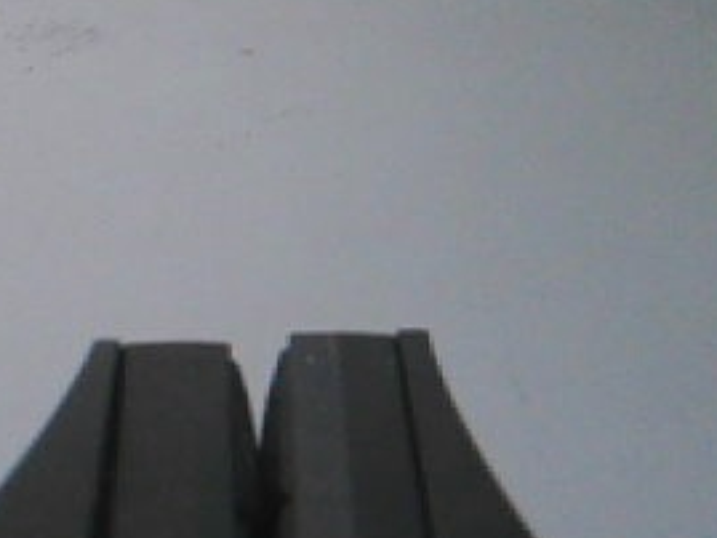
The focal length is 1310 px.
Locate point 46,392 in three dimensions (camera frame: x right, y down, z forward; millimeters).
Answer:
(-315, 126, 1338)

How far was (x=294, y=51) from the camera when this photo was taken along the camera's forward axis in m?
1.974

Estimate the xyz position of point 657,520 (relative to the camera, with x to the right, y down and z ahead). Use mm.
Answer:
(275, 230, 1296)

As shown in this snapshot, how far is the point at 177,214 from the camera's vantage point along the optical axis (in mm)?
1626

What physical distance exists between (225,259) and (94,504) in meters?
1.446

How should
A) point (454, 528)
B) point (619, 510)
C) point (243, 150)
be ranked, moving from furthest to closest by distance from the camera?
point (243, 150) → point (619, 510) → point (454, 528)

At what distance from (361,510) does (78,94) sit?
5.851 feet

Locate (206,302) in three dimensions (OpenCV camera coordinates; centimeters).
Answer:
(-17.1, 3.9, 149.3)

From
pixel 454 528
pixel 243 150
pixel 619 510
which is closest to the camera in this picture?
pixel 454 528

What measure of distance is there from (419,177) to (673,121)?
39.6 centimetres

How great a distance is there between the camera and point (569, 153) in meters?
1.784

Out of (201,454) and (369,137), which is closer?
(201,454)

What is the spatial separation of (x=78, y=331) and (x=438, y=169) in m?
0.550

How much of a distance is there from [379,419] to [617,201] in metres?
1.606

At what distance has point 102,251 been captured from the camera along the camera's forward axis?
5.109 feet

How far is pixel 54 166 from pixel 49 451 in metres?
1.612

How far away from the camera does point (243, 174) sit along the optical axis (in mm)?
1700

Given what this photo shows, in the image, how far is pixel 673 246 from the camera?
64.44 inches

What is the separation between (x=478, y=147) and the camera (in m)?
1.785

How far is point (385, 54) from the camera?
1.980 meters

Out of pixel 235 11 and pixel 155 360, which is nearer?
pixel 155 360

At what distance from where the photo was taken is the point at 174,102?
1840 mm

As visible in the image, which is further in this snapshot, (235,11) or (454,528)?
(235,11)
